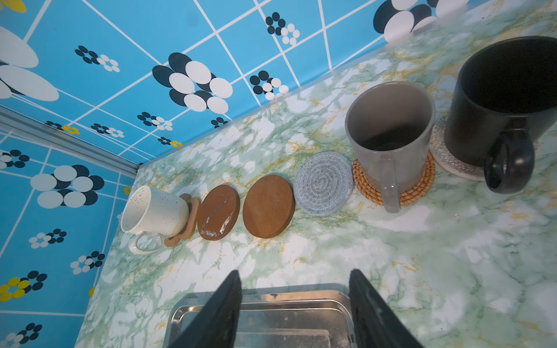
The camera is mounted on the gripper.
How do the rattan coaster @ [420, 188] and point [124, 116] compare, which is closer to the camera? Going with the rattan coaster @ [420, 188].
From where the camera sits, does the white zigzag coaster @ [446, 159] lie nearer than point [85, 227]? Yes.
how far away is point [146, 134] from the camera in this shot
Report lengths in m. Roughly 0.611 m.
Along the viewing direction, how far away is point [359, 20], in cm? It's 37.8 cm away.
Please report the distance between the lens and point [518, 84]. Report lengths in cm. 20.2 cm.
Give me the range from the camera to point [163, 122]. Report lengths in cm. About 57.6 cm.
